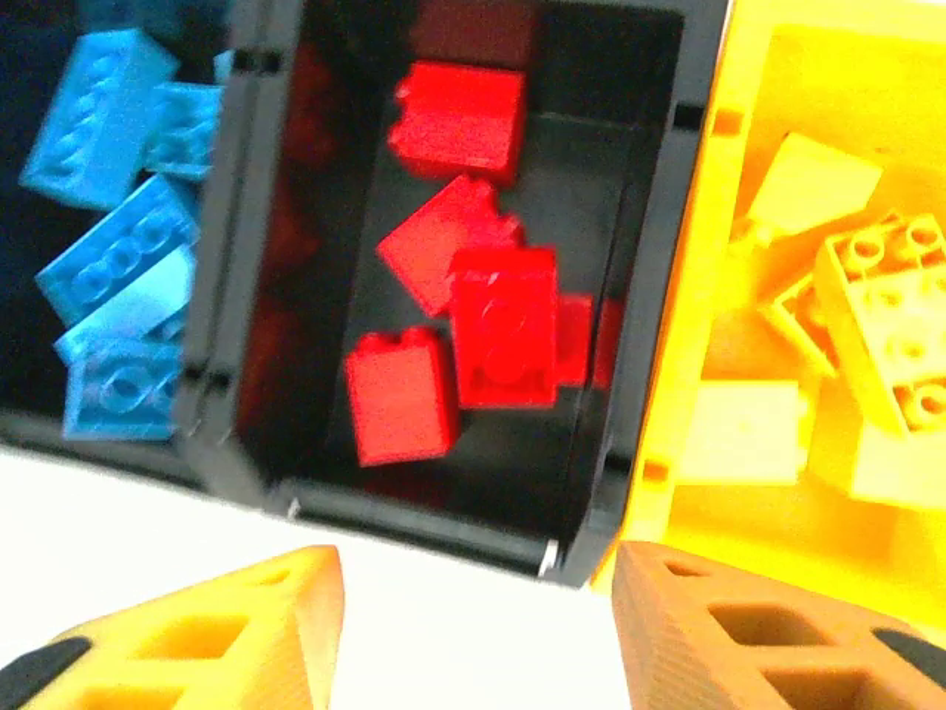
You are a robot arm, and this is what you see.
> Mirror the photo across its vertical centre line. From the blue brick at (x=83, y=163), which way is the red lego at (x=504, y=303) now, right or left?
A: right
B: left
B
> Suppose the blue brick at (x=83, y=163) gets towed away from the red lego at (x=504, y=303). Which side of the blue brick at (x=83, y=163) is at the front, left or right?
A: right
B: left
B
